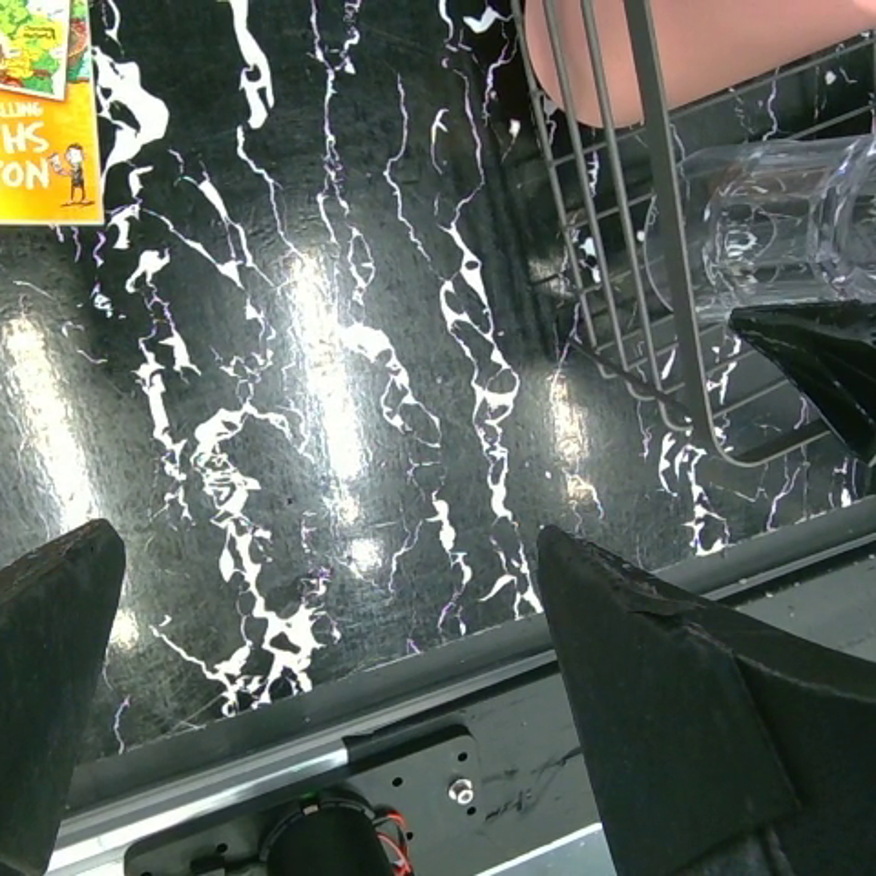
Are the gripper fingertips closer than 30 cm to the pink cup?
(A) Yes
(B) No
A
